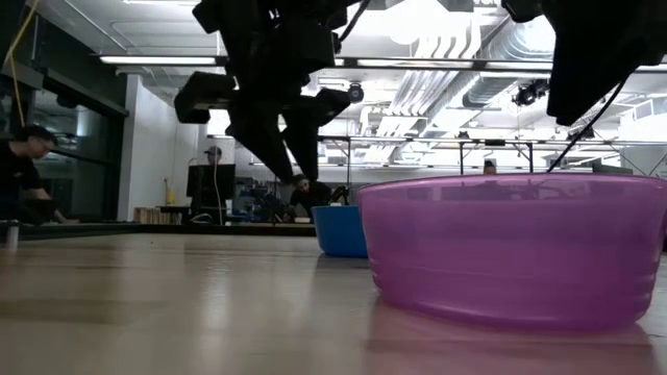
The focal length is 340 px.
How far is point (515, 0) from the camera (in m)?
0.292
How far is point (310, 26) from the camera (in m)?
0.286
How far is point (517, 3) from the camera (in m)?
0.296
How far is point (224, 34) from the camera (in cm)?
34.3
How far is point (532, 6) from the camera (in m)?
0.299
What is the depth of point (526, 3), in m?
0.295
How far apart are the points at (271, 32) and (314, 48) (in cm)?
4.4
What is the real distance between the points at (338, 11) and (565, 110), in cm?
23.6
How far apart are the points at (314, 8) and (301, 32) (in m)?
0.085
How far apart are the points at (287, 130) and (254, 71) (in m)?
0.074
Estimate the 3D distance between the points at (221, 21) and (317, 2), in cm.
9.9
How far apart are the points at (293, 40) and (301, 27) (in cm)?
1.2
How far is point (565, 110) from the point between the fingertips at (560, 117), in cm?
1.7
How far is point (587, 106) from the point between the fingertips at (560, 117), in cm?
2.4
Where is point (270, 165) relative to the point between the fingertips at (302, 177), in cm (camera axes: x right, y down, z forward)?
-3.0, -1.2, -0.6
